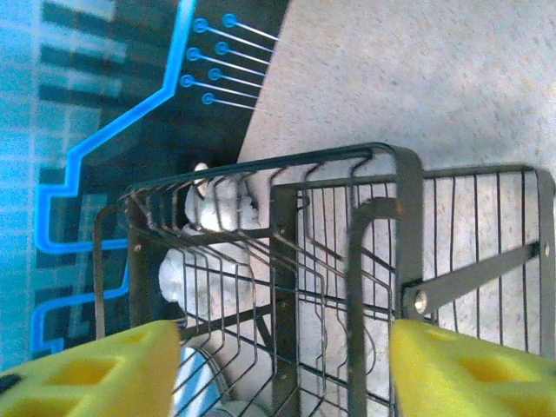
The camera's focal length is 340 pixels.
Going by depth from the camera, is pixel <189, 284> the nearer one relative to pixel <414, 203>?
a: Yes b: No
b
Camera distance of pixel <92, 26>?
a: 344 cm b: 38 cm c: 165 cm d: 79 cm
b
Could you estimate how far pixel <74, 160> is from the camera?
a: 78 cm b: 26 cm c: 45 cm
c
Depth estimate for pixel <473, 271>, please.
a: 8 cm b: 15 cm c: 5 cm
b
